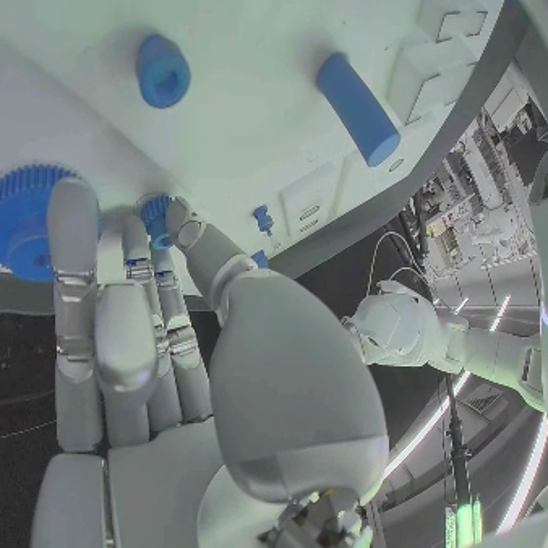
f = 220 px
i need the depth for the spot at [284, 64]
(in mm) Its depth is about 69 millimetres.
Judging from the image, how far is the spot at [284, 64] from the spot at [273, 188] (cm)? Roughly 10.5 centimetres.
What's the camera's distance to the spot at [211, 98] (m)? 0.068 metres, roughly.
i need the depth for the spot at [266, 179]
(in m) 0.157 metres.
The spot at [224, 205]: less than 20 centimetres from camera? yes
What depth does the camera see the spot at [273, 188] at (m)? The depth is 0.173 metres.
